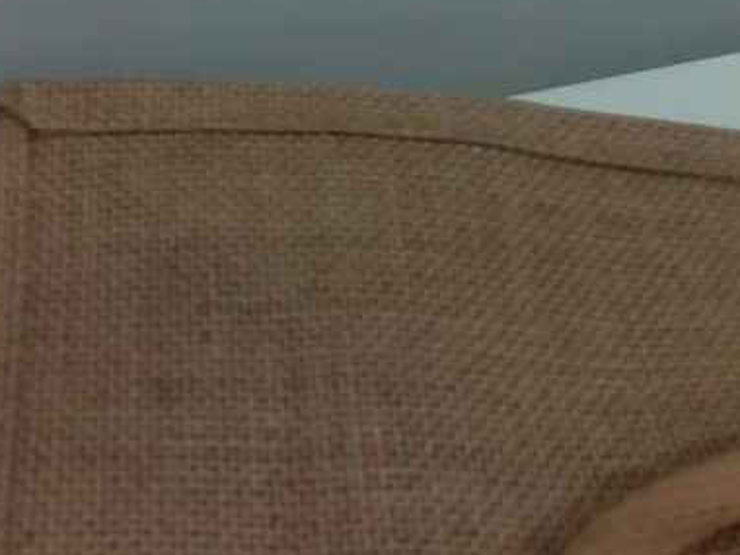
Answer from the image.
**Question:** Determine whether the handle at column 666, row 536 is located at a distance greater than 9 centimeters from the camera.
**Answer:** yes

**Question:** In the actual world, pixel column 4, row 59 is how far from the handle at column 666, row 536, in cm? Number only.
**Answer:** 17.4

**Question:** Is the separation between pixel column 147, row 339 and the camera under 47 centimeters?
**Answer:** yes

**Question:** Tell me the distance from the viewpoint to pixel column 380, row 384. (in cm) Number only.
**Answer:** 23.9

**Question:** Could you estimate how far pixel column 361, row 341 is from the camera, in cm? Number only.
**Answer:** 24.5

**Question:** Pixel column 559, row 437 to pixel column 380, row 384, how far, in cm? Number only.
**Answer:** 3.7

